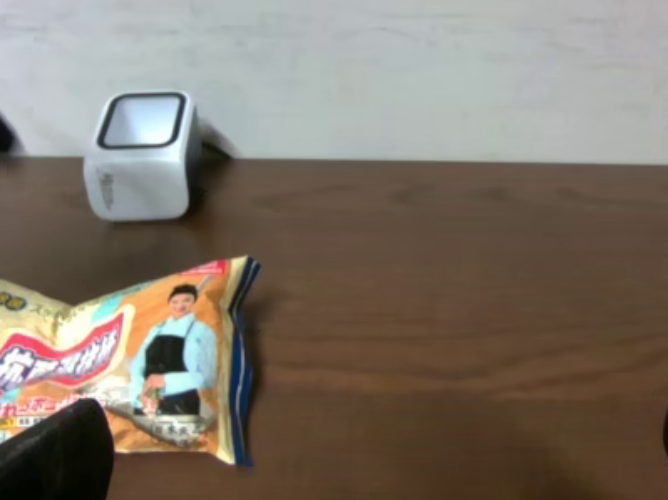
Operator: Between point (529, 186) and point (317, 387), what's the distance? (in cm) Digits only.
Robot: 33.4
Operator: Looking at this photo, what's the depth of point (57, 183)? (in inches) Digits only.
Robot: 23.3
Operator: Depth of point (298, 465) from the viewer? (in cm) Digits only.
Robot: 28.3
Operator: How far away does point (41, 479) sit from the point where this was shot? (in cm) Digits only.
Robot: 7.4
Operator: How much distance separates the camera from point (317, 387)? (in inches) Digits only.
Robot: 12.9
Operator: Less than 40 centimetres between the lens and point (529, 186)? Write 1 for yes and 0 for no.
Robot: 0
